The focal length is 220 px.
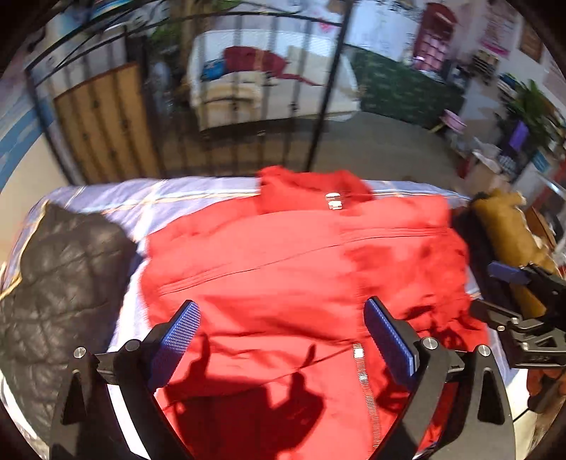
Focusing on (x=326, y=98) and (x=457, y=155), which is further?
(x=457, y=155)

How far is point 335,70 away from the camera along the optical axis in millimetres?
615

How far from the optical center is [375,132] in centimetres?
172.3

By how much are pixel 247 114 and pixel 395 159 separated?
118.9cm

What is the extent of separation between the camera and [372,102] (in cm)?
191.5

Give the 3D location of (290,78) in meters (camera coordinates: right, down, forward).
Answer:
(0.052, -1.112, 1.211)

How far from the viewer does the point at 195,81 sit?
0.999 m

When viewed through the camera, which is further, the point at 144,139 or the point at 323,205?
the point at 144,139

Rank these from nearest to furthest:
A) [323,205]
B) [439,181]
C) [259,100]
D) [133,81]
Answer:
[323,205] < [133,81] < [259,100] < [439,181]

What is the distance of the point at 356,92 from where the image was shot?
1.232 metres

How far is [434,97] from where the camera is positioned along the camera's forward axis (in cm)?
175.1

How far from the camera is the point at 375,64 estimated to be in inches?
60.20

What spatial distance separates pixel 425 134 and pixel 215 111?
7.926 ft

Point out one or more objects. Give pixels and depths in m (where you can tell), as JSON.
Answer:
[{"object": "red jacket", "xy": [300, 269]}, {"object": "pale-blue checked sheet", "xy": [149, 202], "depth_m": 0.417}]

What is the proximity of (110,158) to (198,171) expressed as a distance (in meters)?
0.539

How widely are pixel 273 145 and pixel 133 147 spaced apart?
0.912m

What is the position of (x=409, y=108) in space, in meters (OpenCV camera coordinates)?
(1.509, -1.564, 1.934)

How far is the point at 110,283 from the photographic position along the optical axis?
26.0 centimetres
